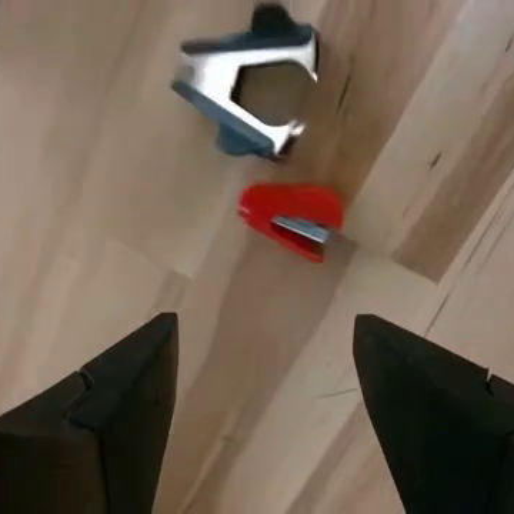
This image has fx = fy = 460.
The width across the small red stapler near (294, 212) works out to 2.3 centimeters.
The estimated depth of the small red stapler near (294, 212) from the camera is 17.2 centimeters.
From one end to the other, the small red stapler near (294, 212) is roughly 3.5 centimeters.
